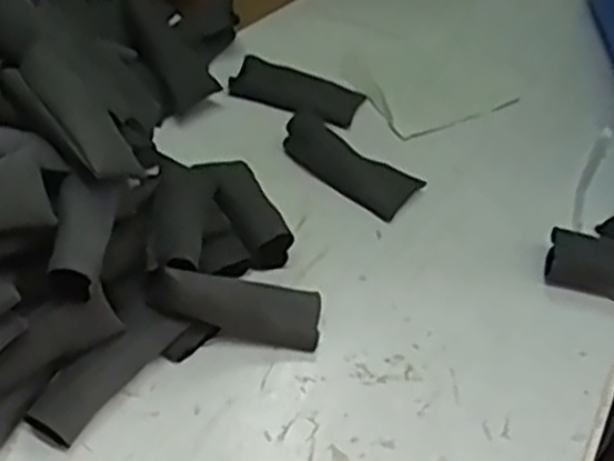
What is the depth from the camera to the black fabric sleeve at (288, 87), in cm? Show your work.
Edge pixels: (229, 79), (353, 119)
Actual span across the view ~ 10.4 cm
Span in pixels = sqrt((353 - 229)**2 + (119 - 79)**2) = 130 px
Focal length ~ 830 px
Distance = focal length * actual span / span in pixels = 830 * 10.4 / 130 = 66.4 cm
